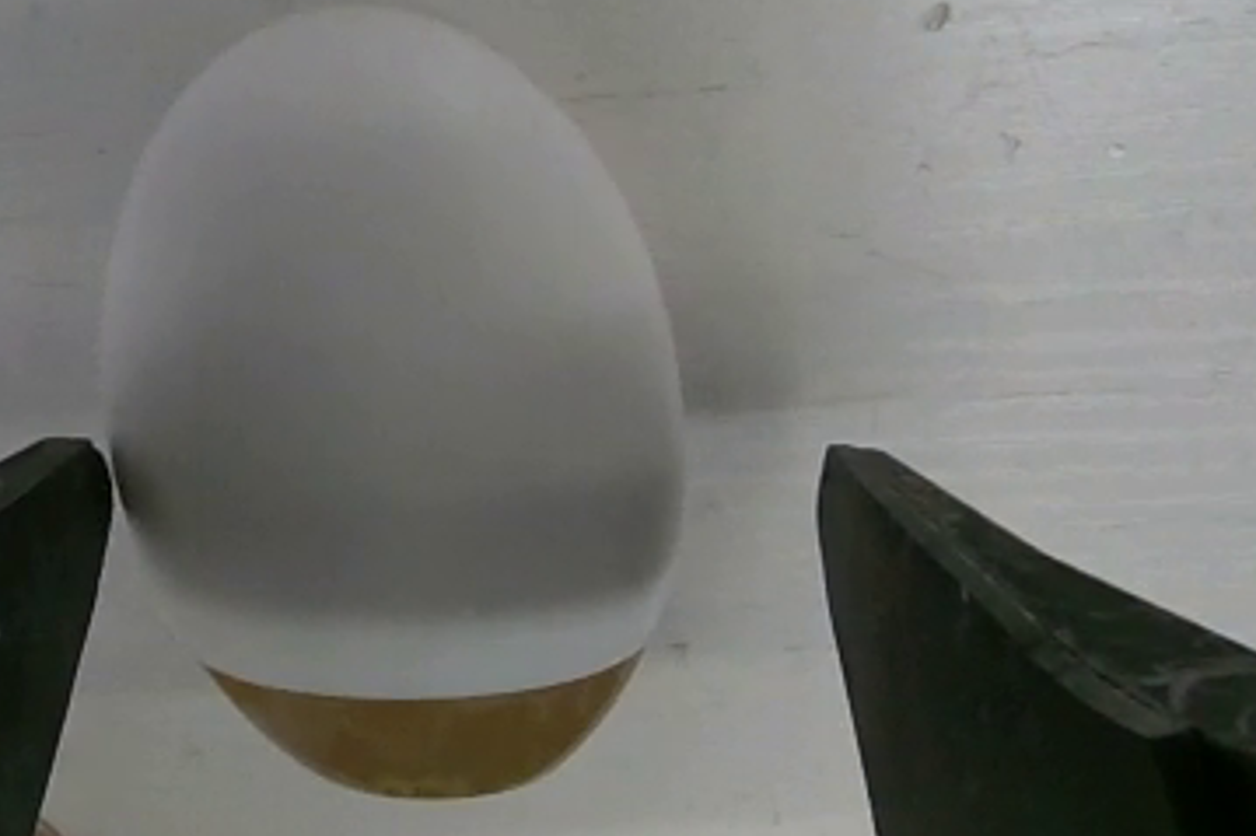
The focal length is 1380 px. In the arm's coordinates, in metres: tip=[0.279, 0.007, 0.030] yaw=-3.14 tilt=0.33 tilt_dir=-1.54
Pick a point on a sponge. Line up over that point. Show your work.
Sponge: at (393, 344)
Where the gripper would land: (456, 475)
Gap right in the image ≈ -0.006 m
Gap up in the image ≈ 0.017 m
Image right, in the arm's axes = (cos(yaw), sin(yaw)) = (cos(-3.14), sin(-3.14)) = (-1.000, -0.002)
Image up, in the arm's axes = (-sin(yaw), cos(yaw)) = (0.002, -1.000)
Move = gap right × image right + gap up × image up = -0.006 × (-1.000, -0.002) + 0.017 × (0.002, -1.000) = (0.006, -0.017) m
Goal = tip + move = (0.279, 0.007) + (0.006, -0.017) = (0.285, -0.010) m
Length of the move = √(0.006² + (-0.017)²) = 0.018 m
Lined up to begin with (within 0.02 m)? 0.018 < 0.02, so yes
